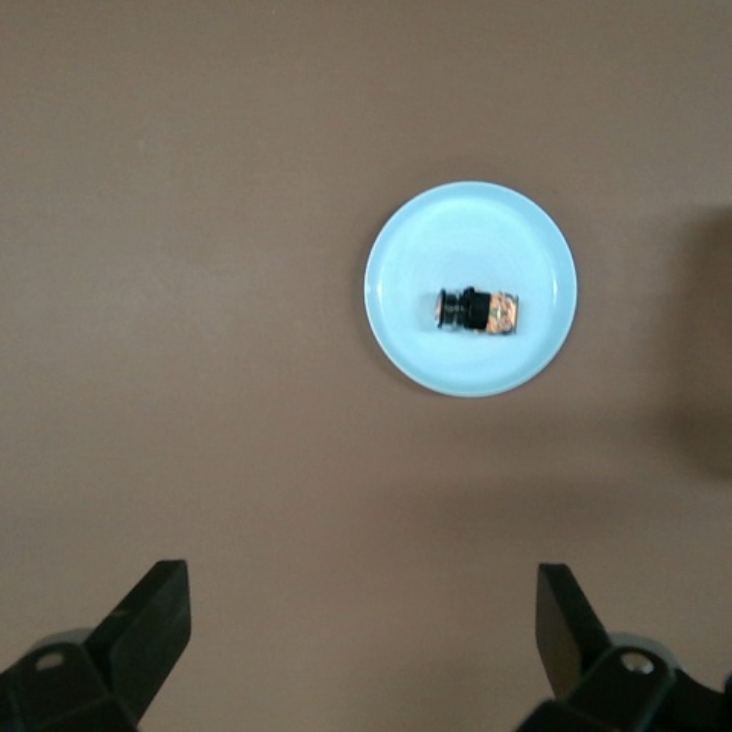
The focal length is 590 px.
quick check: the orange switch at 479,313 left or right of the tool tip right
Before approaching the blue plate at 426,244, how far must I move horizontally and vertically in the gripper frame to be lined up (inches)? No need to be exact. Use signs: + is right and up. (1, 6)
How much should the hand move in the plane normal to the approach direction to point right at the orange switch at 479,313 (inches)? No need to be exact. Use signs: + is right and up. (3, 3)
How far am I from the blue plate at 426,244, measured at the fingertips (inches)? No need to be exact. 16
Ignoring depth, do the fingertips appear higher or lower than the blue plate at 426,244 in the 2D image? lower
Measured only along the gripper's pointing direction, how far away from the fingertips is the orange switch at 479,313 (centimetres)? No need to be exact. 35
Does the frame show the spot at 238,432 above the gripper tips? yes
